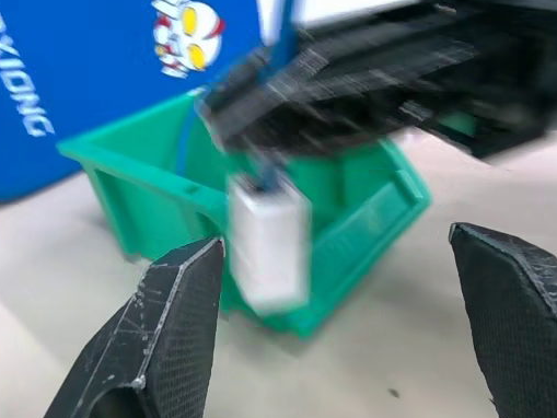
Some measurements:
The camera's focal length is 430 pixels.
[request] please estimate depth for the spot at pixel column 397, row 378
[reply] 16.7 cm.
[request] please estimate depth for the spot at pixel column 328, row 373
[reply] 17.4 cm.
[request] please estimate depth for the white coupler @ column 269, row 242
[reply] 11.1 cm.
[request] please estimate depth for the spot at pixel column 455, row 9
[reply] 10.8 cm.
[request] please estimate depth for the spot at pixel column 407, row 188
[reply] 22.4 cm.
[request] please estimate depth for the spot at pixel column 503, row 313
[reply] 7.4 cm.
